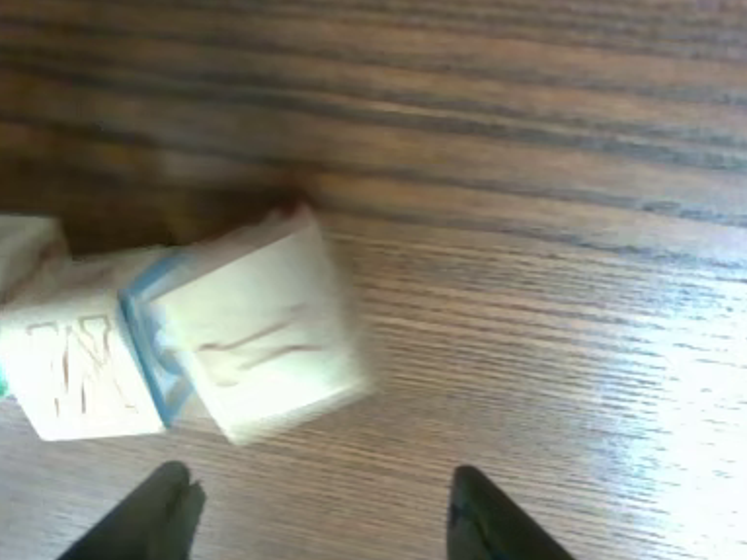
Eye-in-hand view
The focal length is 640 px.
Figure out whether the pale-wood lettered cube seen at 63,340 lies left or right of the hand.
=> left
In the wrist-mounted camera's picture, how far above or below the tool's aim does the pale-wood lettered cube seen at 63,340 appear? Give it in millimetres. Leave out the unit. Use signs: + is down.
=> -7
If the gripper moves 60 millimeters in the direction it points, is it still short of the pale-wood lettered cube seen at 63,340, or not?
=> No.
